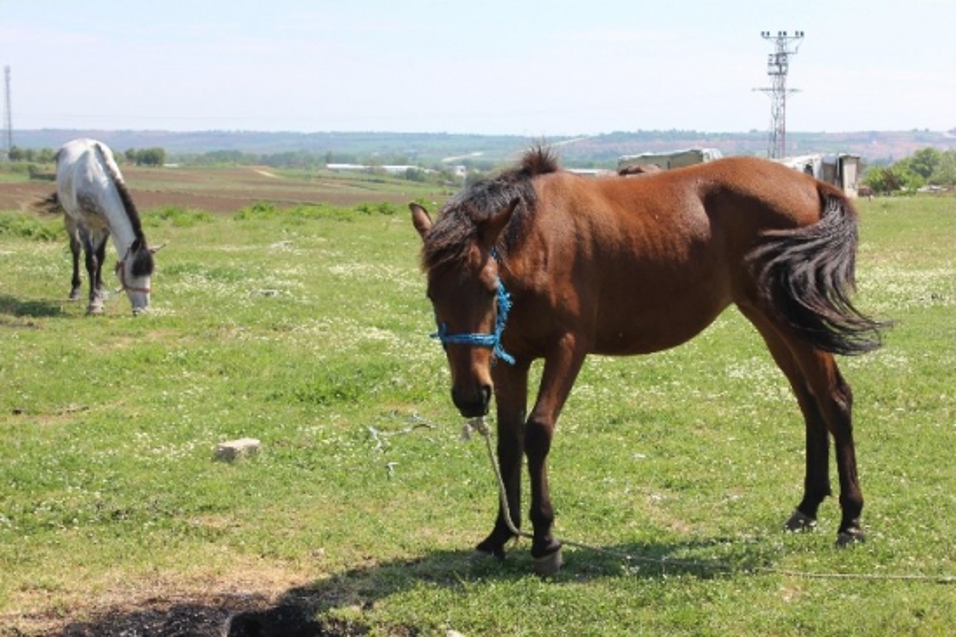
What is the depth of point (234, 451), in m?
9.996
